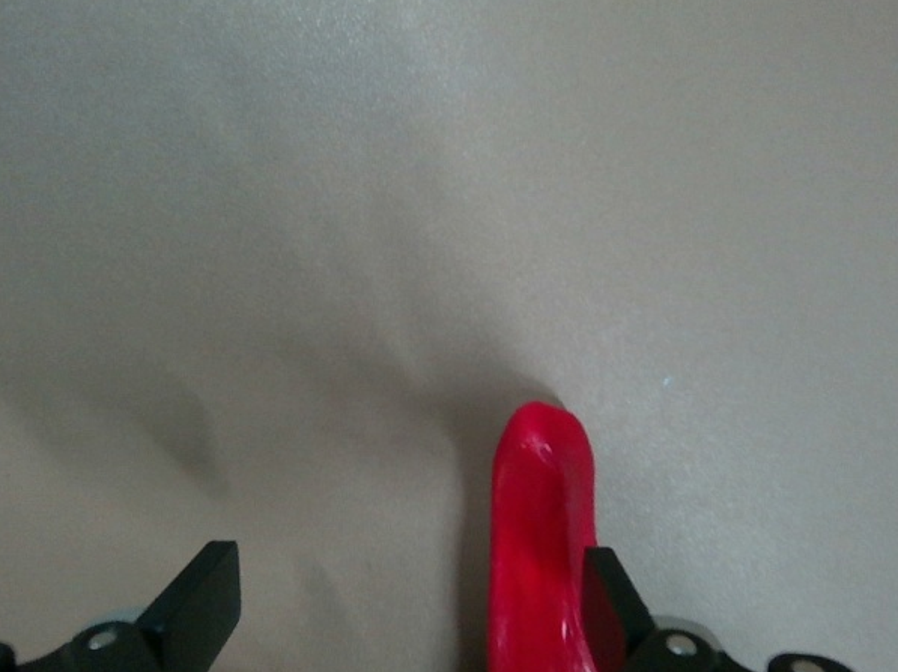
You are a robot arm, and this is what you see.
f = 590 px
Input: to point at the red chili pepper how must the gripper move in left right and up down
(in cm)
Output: right by 3.6 centimeters / down by 2.2 centimeters
